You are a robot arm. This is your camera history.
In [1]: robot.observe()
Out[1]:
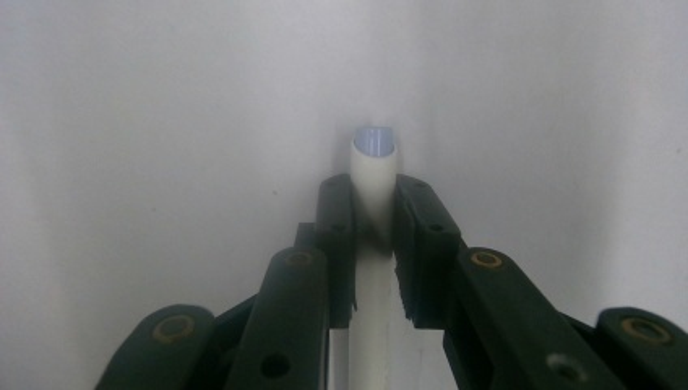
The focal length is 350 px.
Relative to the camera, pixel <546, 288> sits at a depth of 12 centimeters.
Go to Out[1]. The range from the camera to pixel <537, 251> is 12 centimeters.
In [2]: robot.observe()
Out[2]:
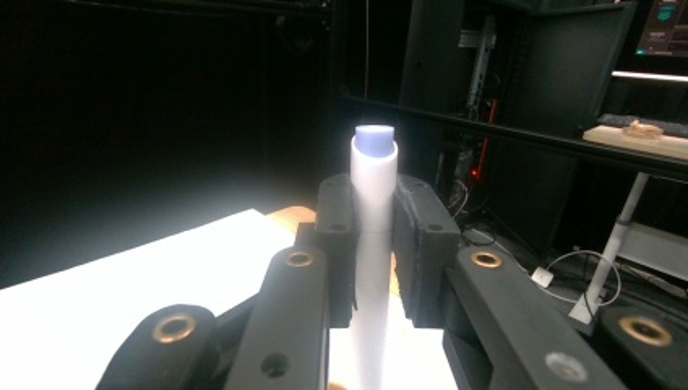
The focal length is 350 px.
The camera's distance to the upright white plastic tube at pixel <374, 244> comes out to 10 centimeters.
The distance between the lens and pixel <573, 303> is 143 centimeters.
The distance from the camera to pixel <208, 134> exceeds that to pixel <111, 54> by 24 centimeters.
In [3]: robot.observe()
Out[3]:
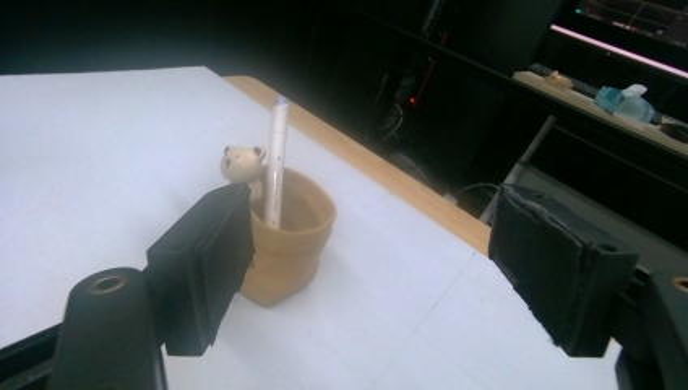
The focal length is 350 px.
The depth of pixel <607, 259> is 6 centimeters.
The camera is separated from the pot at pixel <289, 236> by 22 centimeters.
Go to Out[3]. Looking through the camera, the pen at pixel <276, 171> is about 25 centimeters away.
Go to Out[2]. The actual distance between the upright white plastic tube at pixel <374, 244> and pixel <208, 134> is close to 122 centimeters.
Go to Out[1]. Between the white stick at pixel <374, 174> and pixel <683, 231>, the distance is 11 centimeters.
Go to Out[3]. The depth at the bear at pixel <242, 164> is 22 centimeters.
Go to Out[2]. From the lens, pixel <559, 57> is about 137 centimeters away.
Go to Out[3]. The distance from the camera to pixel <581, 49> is 132 centimeters.
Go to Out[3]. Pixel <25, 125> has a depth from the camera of 34 centimeters.
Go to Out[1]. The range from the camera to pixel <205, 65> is 10 centimeters.
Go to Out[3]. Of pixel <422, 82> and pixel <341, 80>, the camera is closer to pixel <341, 80>.
